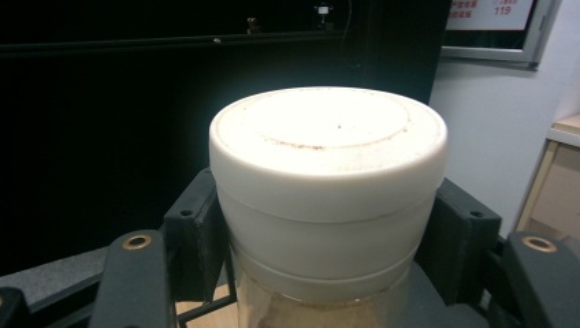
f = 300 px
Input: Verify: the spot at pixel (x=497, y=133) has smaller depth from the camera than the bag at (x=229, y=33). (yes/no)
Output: not in this picture
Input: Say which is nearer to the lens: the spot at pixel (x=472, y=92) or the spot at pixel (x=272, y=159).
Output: spot at pixel (x=272, y=159)
